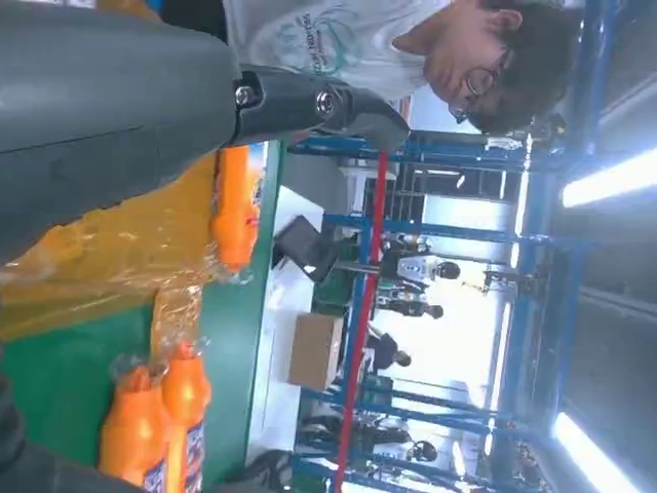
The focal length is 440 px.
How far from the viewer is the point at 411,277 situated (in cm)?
374.2

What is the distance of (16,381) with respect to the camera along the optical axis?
13.64 inches

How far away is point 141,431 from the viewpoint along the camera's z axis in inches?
17.33

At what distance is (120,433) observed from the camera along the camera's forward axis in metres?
0.431

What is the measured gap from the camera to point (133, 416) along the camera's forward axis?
1.440 ft

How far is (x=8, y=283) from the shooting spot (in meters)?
0.323
